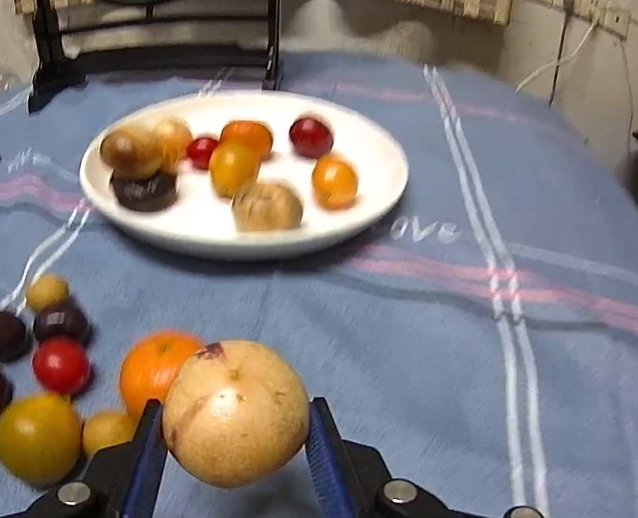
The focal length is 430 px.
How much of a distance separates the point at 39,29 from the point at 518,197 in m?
0.646

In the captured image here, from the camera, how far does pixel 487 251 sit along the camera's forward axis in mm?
293

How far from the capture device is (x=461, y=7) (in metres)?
0.887

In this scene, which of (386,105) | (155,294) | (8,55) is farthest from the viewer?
(8,55)

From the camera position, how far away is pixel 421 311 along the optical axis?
247 millimetres

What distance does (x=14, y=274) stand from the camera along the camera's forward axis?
24.1cm

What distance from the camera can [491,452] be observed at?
0.598 feet

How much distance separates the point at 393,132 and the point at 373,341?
27.5 centimetres

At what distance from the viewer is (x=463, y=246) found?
29.5 centimetres

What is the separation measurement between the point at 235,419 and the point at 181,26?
1.285 m

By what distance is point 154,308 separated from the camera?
232 millimetres

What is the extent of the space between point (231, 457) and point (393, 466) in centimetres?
10.7

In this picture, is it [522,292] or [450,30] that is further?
[450,30]

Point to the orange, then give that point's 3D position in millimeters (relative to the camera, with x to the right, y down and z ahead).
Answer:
(154, 370), at (-66, 45, 162)

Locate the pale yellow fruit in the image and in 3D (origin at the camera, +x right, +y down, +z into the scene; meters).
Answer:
(236, 412), at (-0.019, 0.036, 0.096)

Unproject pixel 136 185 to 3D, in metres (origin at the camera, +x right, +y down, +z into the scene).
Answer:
(-0.126, -0.054, 0.281)

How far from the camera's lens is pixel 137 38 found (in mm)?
1118

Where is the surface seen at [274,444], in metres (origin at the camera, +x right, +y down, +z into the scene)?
(-0.010, 0.045, 0.097)

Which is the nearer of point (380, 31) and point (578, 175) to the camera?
point (578, 175)
